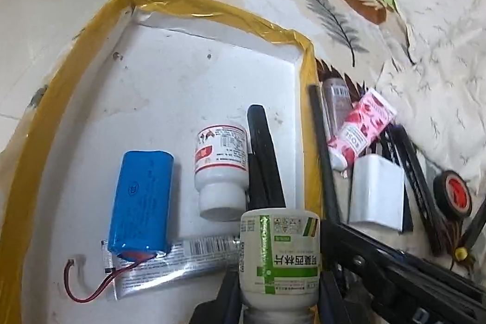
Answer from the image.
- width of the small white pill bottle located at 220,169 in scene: 0.033 metres
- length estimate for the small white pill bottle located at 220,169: 0.061 metres
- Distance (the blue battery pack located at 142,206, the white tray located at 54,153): 0.078 metres
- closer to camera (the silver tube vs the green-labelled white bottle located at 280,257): The green-labelled white bottle
